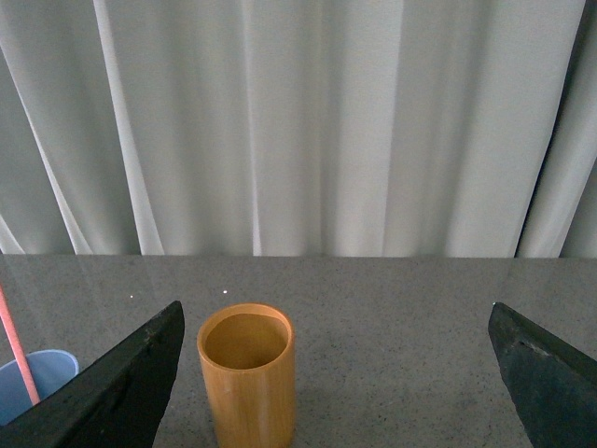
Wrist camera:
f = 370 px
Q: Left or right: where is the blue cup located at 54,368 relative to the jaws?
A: left
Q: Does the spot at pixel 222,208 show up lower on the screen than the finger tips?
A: no
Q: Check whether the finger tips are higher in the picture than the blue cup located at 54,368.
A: yes
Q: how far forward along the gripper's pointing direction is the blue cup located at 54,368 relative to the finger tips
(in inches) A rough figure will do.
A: 6in
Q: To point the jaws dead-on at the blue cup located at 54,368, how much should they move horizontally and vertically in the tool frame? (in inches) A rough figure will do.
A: left: 9in / down: 8in
